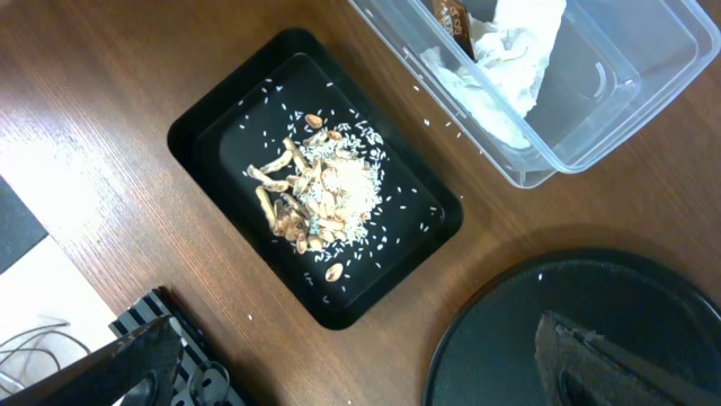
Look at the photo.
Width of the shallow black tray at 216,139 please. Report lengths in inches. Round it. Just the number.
11
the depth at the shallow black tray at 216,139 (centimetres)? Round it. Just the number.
41
